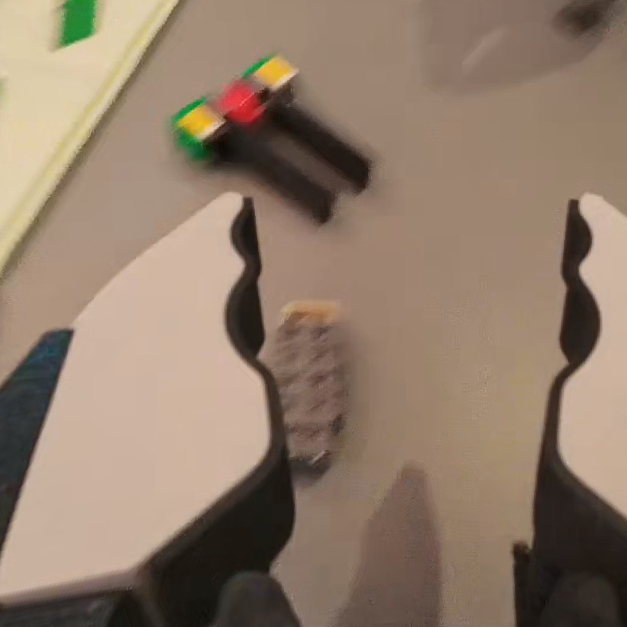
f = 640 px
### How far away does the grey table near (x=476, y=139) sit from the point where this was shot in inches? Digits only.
10.5

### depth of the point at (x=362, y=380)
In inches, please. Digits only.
8.5

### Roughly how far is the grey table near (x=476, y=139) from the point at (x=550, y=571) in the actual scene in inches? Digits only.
6.7

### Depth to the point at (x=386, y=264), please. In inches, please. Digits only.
9.3

